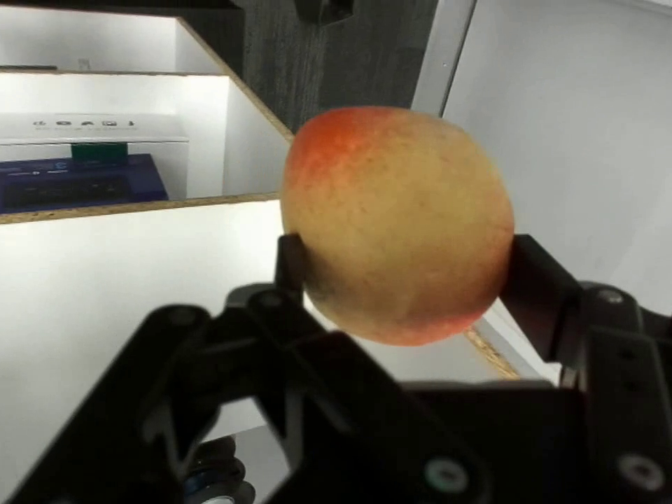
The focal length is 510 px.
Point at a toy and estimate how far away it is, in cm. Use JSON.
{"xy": [397, 225], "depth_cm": 14.5}
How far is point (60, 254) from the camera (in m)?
0.325
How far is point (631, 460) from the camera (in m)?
0.069
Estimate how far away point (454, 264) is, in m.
0.146
